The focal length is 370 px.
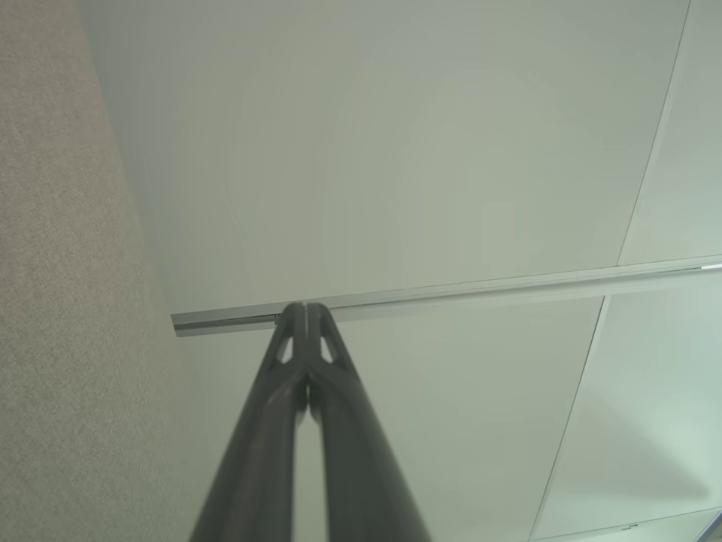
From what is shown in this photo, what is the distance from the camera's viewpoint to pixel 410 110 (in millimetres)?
675

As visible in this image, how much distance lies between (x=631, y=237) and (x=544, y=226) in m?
0.198

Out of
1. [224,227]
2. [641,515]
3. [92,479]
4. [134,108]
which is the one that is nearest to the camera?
[92,479]

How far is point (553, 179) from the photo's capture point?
0.777 meters

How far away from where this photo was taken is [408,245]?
77.2 centimetres

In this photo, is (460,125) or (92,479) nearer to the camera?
(92,479)

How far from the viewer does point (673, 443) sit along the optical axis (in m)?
1.044

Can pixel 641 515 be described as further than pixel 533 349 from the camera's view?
Yes

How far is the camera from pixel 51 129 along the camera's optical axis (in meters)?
0.215

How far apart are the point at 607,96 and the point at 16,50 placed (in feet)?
2.878

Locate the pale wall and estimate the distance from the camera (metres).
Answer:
[403,150], 0.698 metres

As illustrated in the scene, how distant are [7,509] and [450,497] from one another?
111.3 centimetres

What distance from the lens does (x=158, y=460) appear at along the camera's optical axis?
11.77 inches

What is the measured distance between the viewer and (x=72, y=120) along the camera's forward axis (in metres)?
0.245

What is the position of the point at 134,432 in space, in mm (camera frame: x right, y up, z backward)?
(-179, -128, -263)

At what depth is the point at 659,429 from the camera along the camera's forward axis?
3.353 ft

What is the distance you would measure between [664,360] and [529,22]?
0.820 metres

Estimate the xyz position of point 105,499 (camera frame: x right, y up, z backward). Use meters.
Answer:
(-0.169, -0.153, -0.213)
